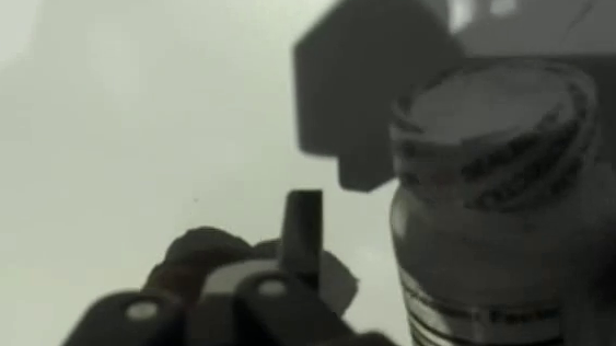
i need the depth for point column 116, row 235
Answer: 0.219 m or so.
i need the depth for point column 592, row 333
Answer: 0.147 m or so.
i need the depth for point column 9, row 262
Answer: 0.232 m or so.
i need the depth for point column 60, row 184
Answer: 0.215 m or so.
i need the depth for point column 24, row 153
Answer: 0.212 m or so.
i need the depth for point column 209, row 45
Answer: 0.186 m or so.
